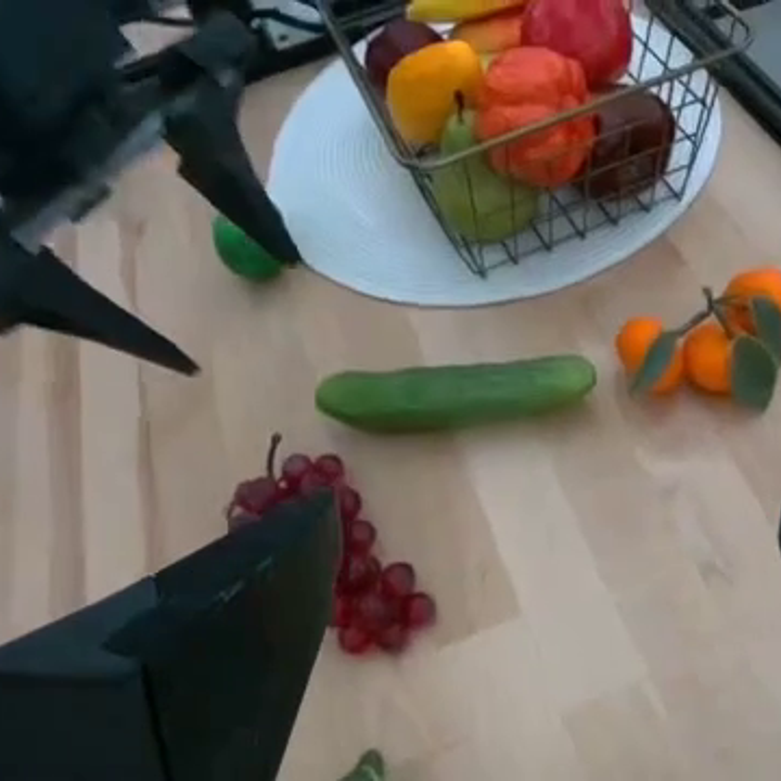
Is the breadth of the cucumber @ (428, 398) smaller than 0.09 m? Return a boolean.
True

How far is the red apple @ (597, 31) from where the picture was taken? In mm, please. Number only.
467

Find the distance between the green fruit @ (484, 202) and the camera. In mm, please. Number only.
460

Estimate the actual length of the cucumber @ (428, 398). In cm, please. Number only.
16.1

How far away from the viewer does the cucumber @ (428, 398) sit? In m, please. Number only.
0.404

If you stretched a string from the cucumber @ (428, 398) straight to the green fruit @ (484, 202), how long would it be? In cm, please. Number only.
14.3

